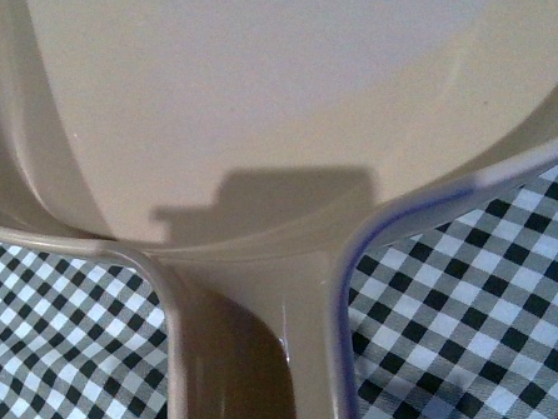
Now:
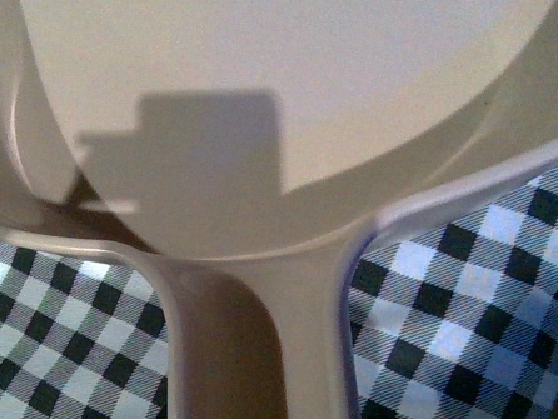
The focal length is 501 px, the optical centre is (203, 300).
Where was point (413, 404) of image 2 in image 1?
out of view
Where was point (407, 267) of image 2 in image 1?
[479, 348]
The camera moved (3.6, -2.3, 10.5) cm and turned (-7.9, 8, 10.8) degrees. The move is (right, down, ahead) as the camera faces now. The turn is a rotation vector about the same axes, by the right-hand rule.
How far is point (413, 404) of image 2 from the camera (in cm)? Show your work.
Same point in image 1: out of view, so can't triangulate
Estimated depth ≈ 15.3 cm
